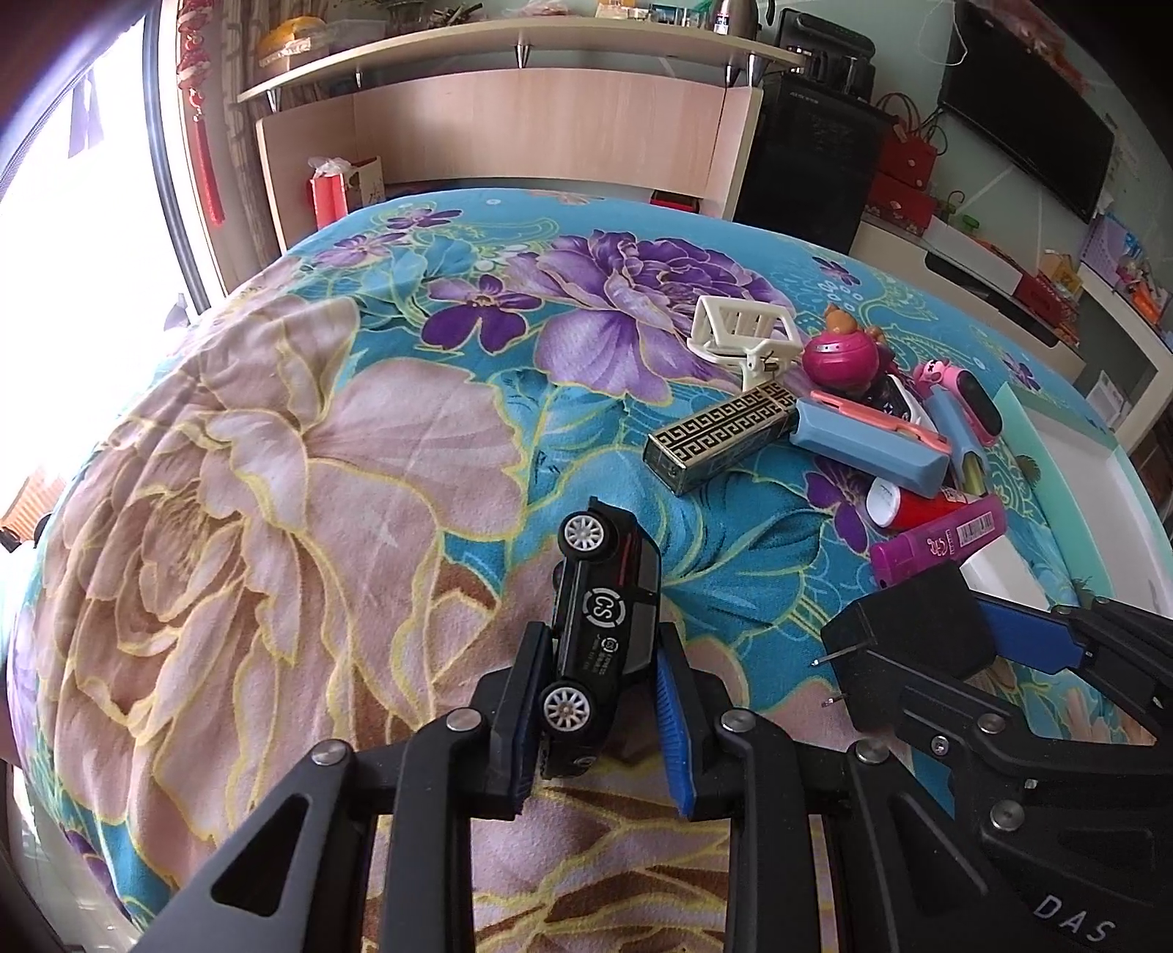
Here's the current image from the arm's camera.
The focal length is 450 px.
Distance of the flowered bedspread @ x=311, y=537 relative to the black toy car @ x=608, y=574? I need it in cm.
approx. 10.4 cm
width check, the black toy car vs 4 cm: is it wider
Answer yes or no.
no
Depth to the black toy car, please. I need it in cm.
approx. 11.1 cm
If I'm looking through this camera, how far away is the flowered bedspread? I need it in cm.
approx. 13.3 cm
